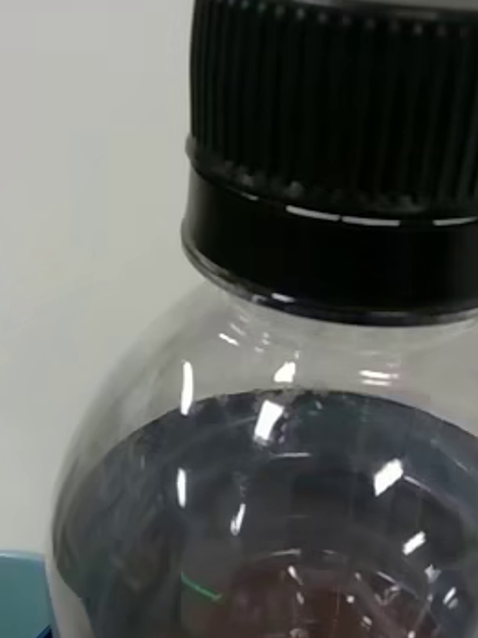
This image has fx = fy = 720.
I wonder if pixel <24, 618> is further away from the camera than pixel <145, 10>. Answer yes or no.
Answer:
Yes.
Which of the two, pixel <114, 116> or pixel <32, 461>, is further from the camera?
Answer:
Pixel <32, 461>.
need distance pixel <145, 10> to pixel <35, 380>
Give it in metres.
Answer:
Around 0.182 m.
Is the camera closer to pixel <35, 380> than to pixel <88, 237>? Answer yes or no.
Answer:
No.
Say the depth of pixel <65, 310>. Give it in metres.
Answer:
Around 0.324 m.
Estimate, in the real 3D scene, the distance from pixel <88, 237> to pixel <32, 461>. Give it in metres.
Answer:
Around 0.145 m.
